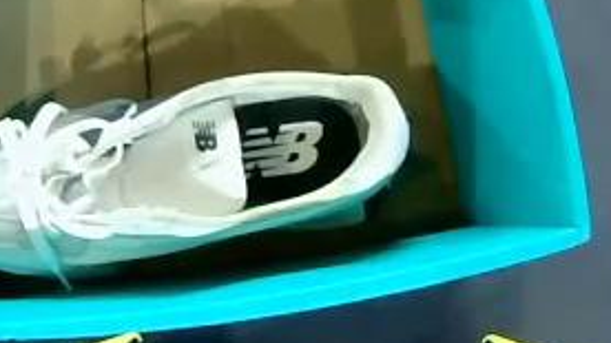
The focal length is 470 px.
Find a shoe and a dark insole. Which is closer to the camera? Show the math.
Shoe: at (76, 193), depth ≈ 22.1 cm
Dark insole: at (297, 140), depth ≈ 27.3 cm
Depths: 22.1 < 27.3
Closer to the camera: shoe
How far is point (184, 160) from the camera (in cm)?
22.6
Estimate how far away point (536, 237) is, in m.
0.199
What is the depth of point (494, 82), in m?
0.255
